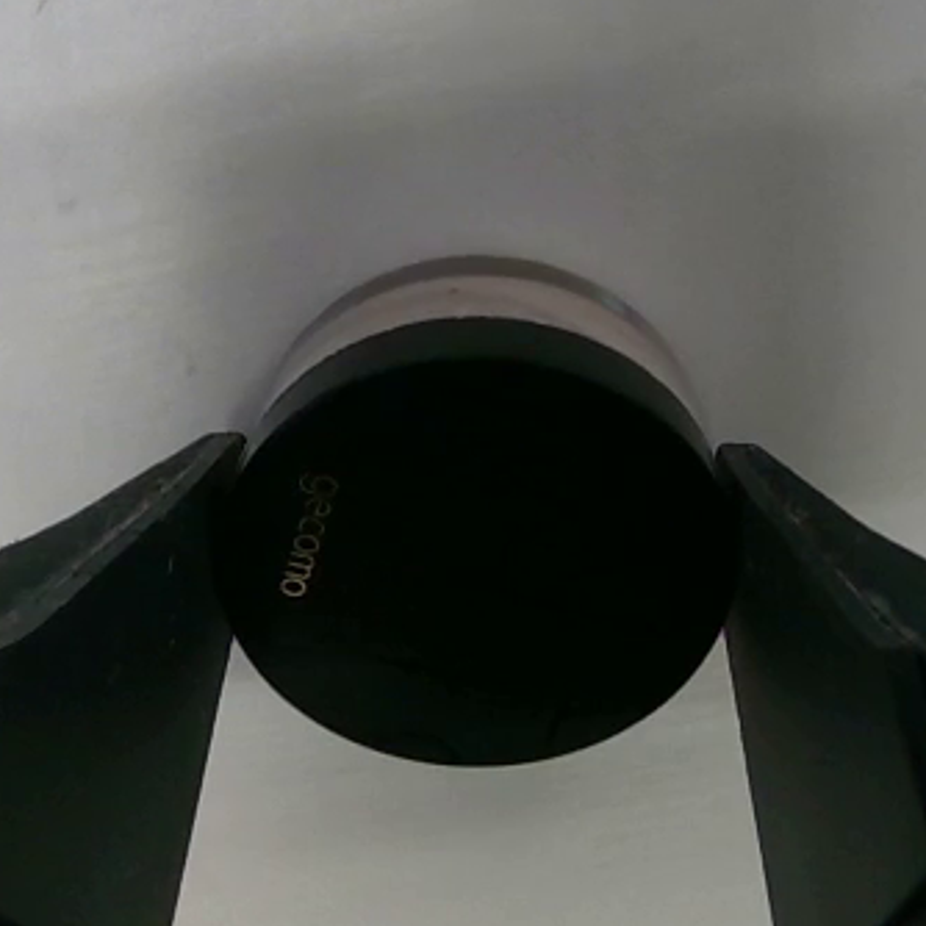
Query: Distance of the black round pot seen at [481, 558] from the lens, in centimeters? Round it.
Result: 13 centimeters
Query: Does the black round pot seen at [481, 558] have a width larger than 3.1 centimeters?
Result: yes
